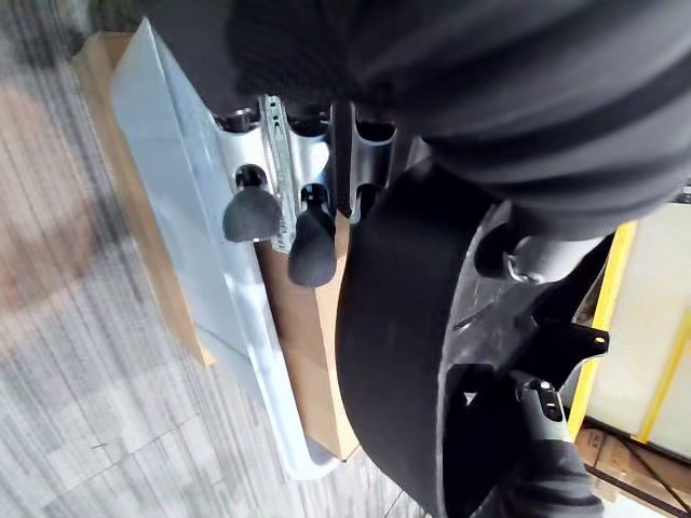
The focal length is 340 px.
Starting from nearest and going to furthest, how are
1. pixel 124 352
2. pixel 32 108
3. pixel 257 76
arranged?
pixel 257 76
pixel 32 108
pixel 124 352

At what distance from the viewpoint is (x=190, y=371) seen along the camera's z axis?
2.379 feet

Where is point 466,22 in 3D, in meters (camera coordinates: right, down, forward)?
(0.015, -0.033, 0.044)

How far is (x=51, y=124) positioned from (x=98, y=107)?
7.6cm

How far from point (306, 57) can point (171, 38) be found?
3.2 cm

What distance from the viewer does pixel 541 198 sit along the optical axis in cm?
6.5

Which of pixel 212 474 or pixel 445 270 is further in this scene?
pixel 212 474

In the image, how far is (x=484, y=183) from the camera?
0.227 ft

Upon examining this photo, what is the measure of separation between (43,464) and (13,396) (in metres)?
0.154

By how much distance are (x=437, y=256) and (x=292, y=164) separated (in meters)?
0.059

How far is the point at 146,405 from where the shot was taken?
676 millimetres

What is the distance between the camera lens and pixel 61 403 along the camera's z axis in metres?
0.565

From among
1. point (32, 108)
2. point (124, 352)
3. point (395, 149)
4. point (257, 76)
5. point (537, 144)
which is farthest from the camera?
point (124, 352)

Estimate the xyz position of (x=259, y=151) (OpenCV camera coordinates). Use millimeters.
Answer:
(-30, -42, 111)

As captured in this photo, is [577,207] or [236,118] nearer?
[577,207]

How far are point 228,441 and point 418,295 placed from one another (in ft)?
3.020

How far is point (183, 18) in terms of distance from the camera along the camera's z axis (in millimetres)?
66

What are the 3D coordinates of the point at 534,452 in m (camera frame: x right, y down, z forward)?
(0.092, 0.087, 0.169)

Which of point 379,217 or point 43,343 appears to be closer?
point 379,217

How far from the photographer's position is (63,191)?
1.674 ft

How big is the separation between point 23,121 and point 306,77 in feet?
2.041

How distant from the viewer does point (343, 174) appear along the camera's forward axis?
122mm

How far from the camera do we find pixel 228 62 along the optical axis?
0.074 m
